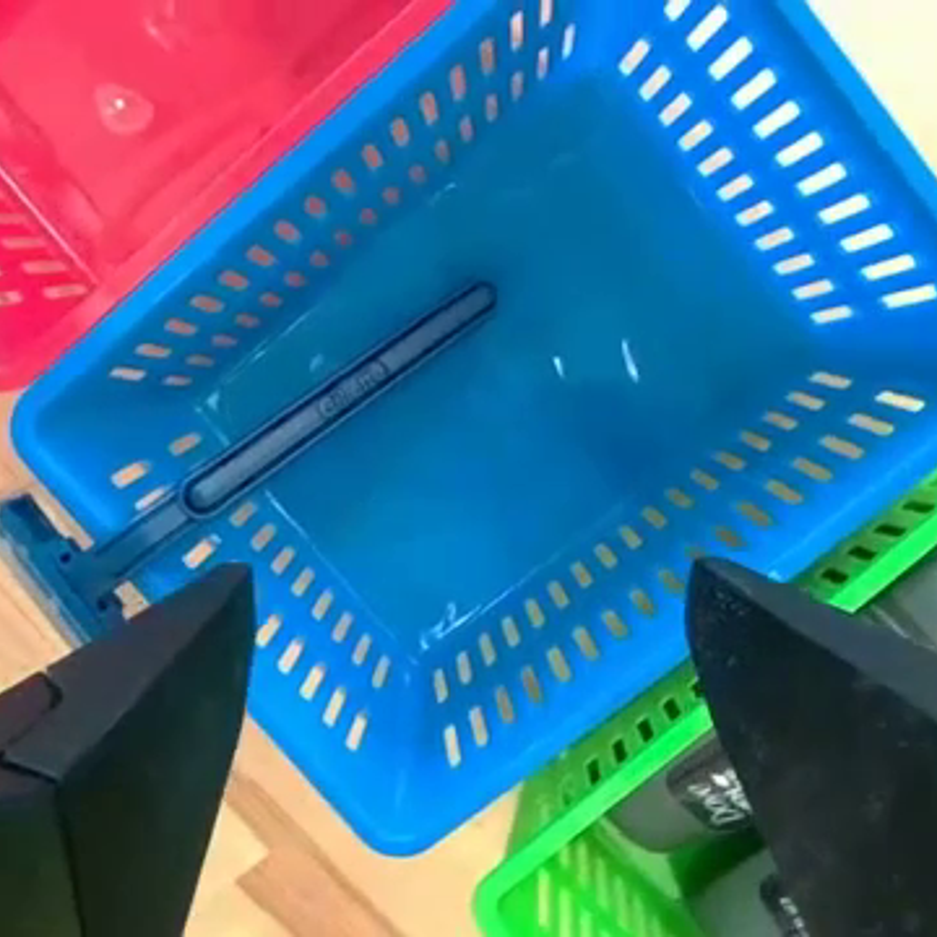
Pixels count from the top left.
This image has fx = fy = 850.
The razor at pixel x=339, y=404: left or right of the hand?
Left
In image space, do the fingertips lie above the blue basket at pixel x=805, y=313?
No
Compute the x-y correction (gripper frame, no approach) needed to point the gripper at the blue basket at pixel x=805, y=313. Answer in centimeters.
Right: 7.9 centimeters; up: 2.1 centimeters
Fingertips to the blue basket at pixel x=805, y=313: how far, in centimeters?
Approx. 12.7 centimeters
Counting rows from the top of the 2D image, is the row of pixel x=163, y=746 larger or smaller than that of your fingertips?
Larger
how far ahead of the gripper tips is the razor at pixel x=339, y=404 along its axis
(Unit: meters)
Approx. 0.070 meters
